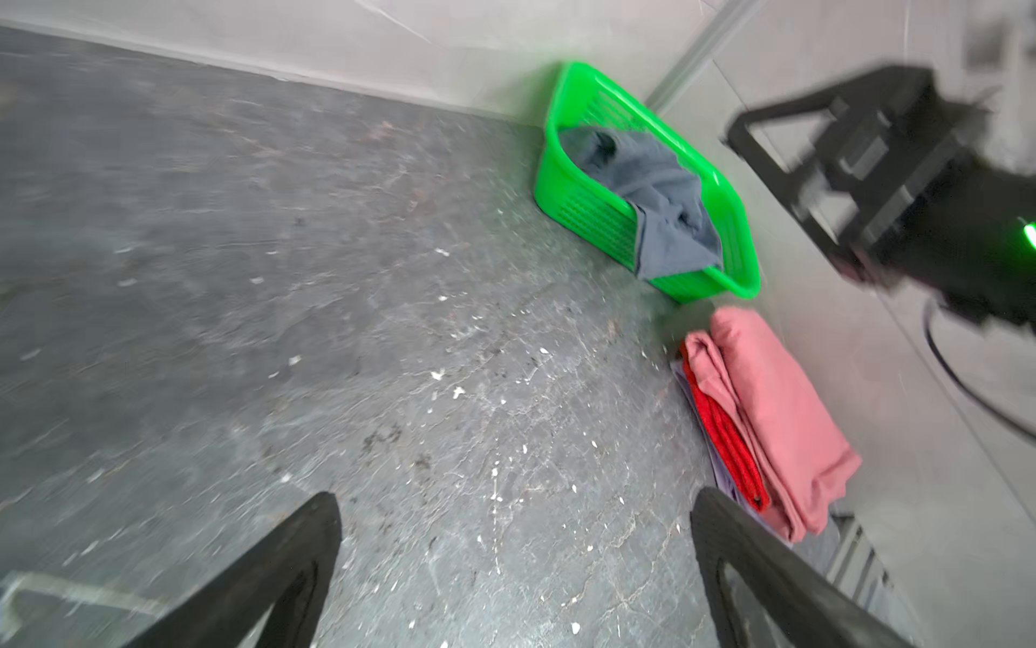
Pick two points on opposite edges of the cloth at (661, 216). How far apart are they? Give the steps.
True size ≈ 20.0 cm
Opposite edges: (611, 130), (693, 271)
Size in the image = √((693 − 611)² + (271 − 130)²) = 163 px
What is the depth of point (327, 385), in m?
0.281
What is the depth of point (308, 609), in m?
0.082
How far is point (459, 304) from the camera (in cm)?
37.1
